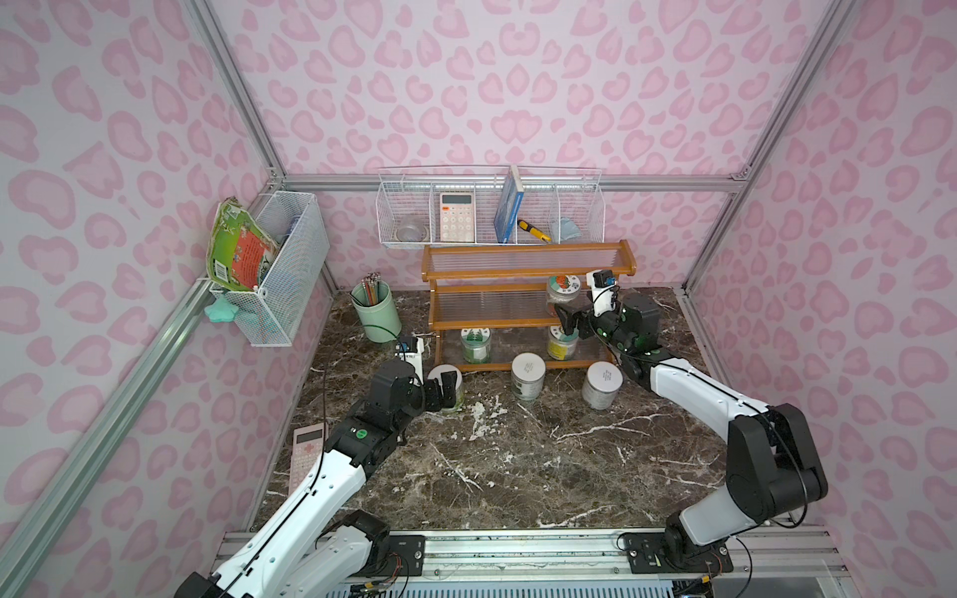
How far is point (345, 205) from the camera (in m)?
1.045
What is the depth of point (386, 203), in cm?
98.7
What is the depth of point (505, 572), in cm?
73.6
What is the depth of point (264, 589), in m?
0.400
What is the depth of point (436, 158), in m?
0.950
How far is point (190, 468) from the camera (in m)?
0.706
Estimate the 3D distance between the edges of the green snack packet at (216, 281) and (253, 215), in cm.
17.4
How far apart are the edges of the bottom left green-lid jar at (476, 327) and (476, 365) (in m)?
0.106
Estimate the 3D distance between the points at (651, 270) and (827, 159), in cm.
51.8
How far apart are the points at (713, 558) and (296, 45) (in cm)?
133.2
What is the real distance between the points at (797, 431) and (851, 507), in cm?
47.7
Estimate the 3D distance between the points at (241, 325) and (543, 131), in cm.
80.3
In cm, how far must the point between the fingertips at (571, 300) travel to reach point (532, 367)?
19.1
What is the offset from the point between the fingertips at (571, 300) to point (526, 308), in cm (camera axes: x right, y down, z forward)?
-8.2, 1.2, 25.6
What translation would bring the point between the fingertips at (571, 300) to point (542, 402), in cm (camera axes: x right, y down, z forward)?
-5.7, 26.1, 9.8
